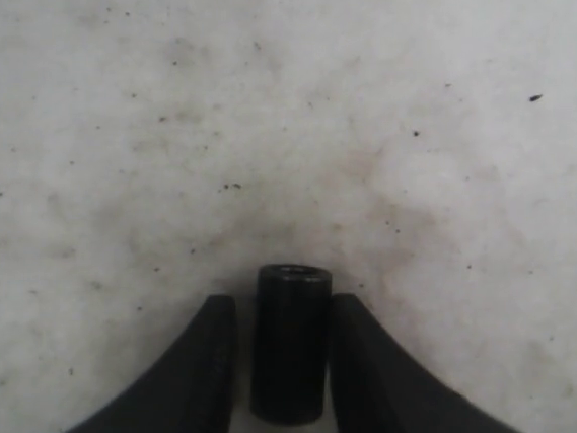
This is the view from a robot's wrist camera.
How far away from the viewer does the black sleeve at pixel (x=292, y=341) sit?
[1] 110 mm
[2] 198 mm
1

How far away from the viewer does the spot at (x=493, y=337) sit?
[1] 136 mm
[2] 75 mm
1

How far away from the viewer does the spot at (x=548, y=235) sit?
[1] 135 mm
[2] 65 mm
1

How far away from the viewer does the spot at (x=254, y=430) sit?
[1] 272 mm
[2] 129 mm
2

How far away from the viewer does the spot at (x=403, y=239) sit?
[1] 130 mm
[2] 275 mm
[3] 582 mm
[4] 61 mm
1

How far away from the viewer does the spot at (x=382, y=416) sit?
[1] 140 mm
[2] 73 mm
2

